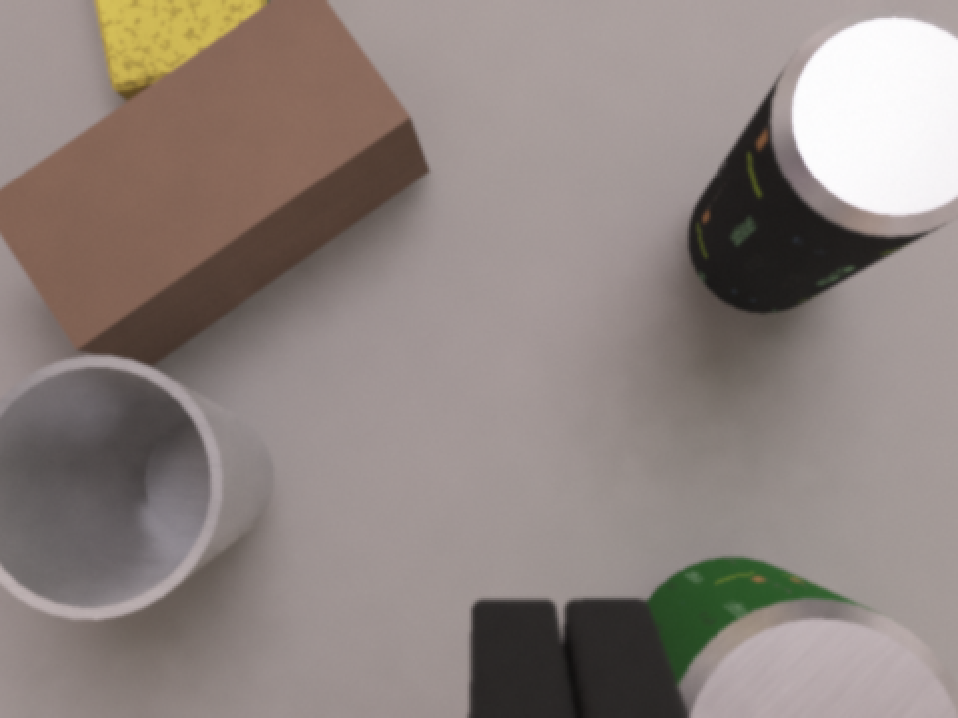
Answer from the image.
Query: Before approaching the can seen at [849, 160], how far must I move horizontally and vertically to be lined up? Reply in plain English.
Result: 0.072 meters to the right and 0.060 meters up in the gripper's frame.
Query: Tell me whether the can seen at [791, 649] is above or below the gripper axis in the wrist view, and how far. Answer in a sentence.
Result: Go 0.054 meters down.
Query: Of the surface at [741, 583] and the cup, which is nearer to your fingertips? Answer in a sentence.
Result: The surface at [741, 583], it's closer.
Query: Tell the distance of the fingers tips to the block seen at [210, 184]. Answer in a sentence.
Result: It's 0.220 meters.
Query: How far is the surface at [190, 214] in front of your fingers, counting only the direction they point? Tell me briefly.
Result: Approximately 0.191 meters.
Query: which way in the cam pic up or down so the jaws face the surface at [190, 214]
Answer in a sentence.
Result: Go up to aim at the surface at [190, 214].
Query: fingertips to the can seen at [849, 160], forward component along the gripper's axis only? Tell me briefly.
Result: 0.110 meters or so.
Query: Along the approach axis only, how far from the fingertips to the can seen at [791, 649]? Tell me briefly.
Result: Close to 0.100 meters.
